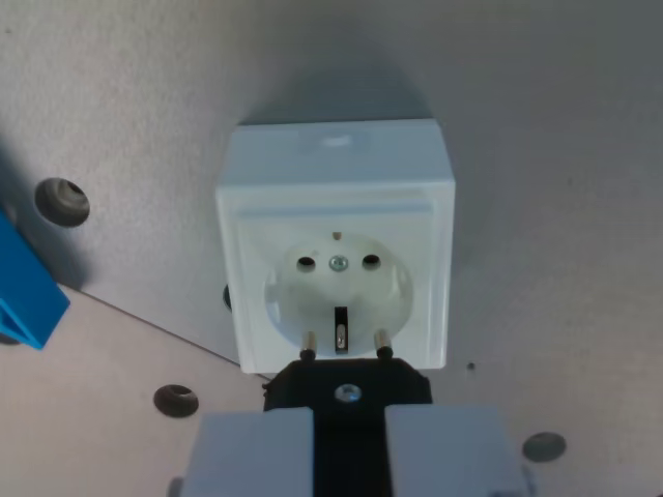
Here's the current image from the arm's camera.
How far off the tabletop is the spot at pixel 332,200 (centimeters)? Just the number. 5
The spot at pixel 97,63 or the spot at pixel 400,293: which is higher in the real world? spot at pixel 400,293
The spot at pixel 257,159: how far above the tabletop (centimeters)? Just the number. 3
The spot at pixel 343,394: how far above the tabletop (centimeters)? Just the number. 11
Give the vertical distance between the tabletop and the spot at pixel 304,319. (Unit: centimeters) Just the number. 4
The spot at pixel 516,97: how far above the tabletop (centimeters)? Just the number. 0
